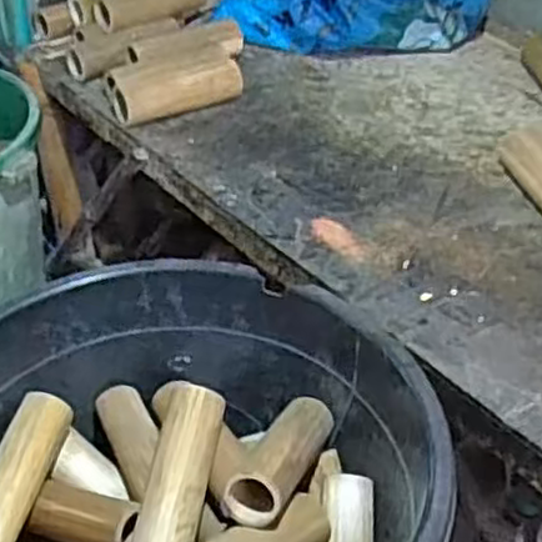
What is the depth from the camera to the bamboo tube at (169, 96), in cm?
118.7
